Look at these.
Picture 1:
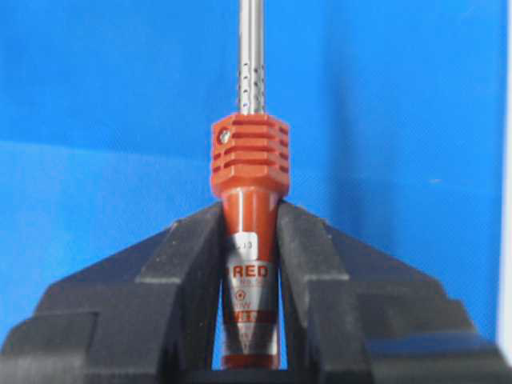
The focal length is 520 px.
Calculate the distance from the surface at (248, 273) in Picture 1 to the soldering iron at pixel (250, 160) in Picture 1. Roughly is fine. about 0.03 m
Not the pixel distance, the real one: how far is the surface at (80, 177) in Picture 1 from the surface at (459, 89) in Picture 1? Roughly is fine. about 0.16 m
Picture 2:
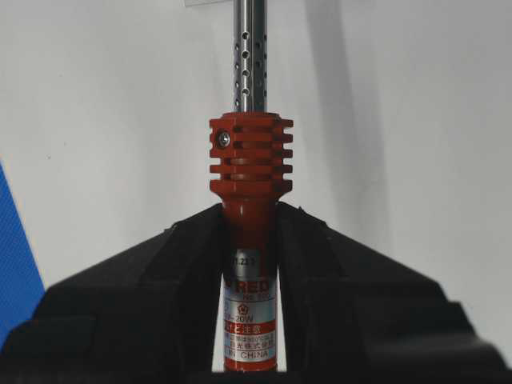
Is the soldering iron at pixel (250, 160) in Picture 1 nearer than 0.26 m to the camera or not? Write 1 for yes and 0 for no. 1
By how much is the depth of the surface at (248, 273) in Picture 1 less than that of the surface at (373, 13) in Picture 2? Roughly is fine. 0.06 m
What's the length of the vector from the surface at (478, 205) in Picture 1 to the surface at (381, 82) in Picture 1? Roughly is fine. about 0.06 m
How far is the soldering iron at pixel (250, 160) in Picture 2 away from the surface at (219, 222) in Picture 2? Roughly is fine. about 0.02 m
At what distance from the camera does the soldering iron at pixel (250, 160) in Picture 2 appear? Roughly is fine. about 0.15 m
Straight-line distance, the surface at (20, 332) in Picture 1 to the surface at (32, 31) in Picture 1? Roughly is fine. about 0.20 m
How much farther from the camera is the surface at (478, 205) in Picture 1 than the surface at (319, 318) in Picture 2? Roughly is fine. 0.12 m
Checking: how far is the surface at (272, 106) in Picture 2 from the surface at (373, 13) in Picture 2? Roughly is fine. about 0.05 m
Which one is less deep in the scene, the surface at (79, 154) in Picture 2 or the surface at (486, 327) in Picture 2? the surface at (79, 154) in Picture 2
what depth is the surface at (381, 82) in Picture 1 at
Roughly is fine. about 0.22 m
